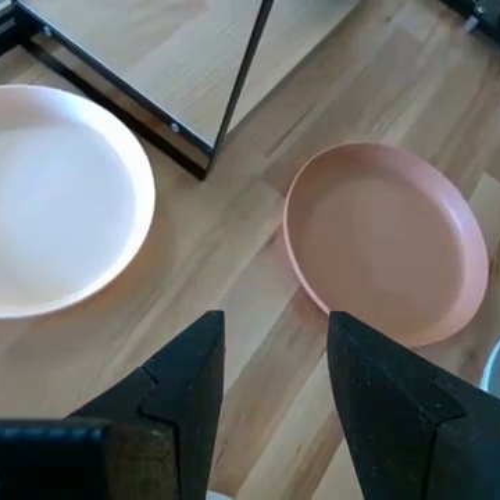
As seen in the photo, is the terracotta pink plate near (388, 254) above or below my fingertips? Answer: above
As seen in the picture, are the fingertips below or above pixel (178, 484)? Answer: above
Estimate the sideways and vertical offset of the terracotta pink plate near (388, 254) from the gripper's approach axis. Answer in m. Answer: right 0.12 m; down 0.08 m
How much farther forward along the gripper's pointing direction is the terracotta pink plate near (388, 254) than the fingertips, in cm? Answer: around 28 cm
